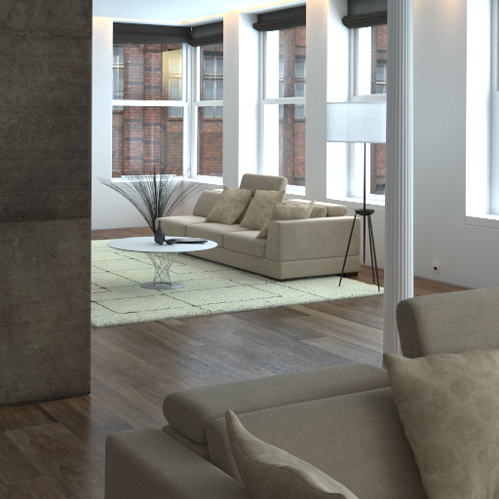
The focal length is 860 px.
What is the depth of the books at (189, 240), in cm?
815.8
